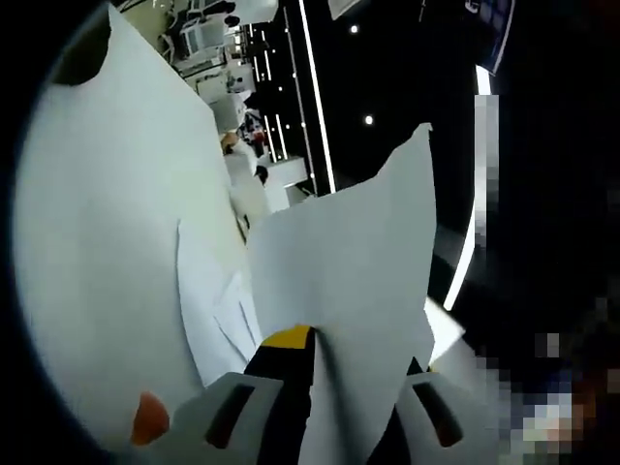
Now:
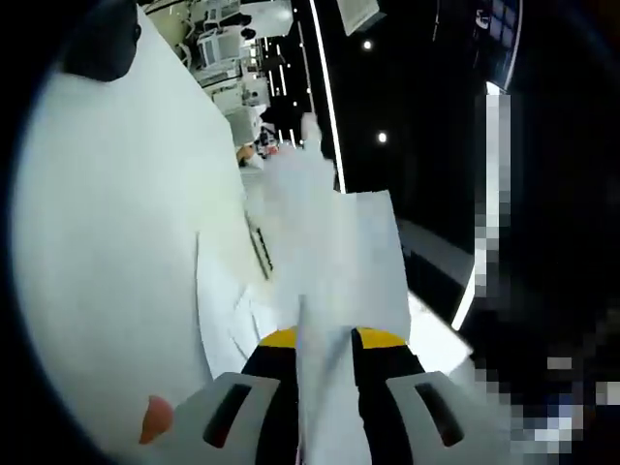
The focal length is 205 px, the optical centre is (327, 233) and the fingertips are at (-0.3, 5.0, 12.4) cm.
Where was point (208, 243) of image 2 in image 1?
[191, 233]
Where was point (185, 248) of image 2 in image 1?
[166, 239]
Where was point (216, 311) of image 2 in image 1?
[201, 301]
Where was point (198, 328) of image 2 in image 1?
[181, 319]
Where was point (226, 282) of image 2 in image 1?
[211, 271]
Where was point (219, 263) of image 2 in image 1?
[204, 252]
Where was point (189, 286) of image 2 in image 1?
[171, 276]
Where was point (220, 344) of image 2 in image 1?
[205, 334]
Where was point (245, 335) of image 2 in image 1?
[232, 323]
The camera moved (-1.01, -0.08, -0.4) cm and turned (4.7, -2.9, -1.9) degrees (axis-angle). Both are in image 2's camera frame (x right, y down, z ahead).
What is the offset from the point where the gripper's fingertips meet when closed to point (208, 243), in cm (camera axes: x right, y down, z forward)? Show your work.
In image 1: (191, 233)
Lens distortion: too large to triangulate
Estimated depth: about 24.2 cm
Right of the camera: about -16.0 cm
Down from the camera: about 1.3 cm
Offset = (right, down, depth) - fingertips = (-16.0, 1.3, 24.2) - (-0.3, 5.0, 12.4) = (-15.7, -3.7, 11.8) cm
Between the fingers? no
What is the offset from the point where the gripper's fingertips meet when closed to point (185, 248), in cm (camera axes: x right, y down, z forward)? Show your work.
In image 1: (166, 239)
Lens distortion: too large to triangulate
Estimated depth: about 16.5 cm
Right of the camera: about -13.9 cm
Down from the camera: about 1.4 cm
Offset = (right, down, depth) - fingertips = (-13.9, 1.4, 16.5) - (-0.3, 5.0, 12.4) = (-13.6, -3.6, 4.1) cm
Between the fingers? no
